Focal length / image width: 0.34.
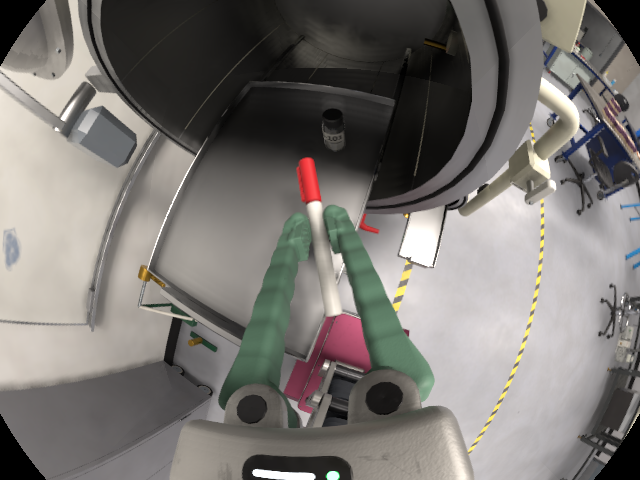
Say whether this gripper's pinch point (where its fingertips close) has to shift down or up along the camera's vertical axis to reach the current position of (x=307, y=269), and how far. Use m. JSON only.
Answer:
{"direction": "down", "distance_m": 0.045}

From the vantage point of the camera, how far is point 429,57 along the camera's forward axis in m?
0.273

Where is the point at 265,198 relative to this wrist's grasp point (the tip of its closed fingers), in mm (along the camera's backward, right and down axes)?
(-98, -68, -41)

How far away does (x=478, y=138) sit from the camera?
10.9cm

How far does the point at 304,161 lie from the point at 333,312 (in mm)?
126

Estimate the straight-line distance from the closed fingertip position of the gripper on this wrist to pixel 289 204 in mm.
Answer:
103

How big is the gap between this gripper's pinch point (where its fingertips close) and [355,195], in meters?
0.104

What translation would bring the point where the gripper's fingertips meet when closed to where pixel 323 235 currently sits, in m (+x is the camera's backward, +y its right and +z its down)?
(0.006, 0.005, 0.009)

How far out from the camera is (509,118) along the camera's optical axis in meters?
0.080

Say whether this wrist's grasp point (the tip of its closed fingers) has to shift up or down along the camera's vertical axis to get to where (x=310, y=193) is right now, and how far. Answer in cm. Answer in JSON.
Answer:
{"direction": "up", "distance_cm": 2.5}

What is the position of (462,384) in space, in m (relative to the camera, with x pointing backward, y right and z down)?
(-1.049, 0.978, 0.992)

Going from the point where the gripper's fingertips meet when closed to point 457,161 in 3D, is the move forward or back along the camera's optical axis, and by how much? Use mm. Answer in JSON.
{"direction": "back", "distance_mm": 32}

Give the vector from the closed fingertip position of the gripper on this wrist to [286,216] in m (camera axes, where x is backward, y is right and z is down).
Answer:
(-0.089, -0.038, -0.016)

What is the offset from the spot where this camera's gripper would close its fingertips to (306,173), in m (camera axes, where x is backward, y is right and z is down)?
(-0.006, -0.009, -0.044)

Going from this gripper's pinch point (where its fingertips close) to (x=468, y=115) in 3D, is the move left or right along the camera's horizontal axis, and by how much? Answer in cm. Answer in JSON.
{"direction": "right", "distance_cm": 9.4}

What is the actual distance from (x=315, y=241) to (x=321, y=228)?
1.1 centimetres

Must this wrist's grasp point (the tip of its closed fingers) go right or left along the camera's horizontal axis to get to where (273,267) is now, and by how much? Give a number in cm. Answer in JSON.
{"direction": "left", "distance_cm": 2.3}

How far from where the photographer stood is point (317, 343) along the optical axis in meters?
1.063

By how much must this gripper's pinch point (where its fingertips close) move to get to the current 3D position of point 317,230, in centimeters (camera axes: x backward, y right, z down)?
(0.6, 0.0, 0.5)
